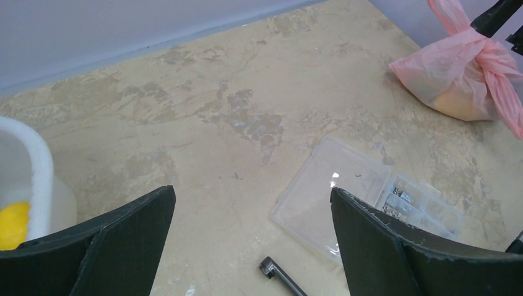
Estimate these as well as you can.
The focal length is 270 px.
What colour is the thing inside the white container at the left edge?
Yellow
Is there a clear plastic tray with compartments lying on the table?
Yes, there is.
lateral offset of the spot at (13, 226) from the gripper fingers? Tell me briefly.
Just about 290 millimetres to the left.
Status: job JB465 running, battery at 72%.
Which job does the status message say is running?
The running job is JB465.
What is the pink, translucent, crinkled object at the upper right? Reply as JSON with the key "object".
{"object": "plastic bag"}
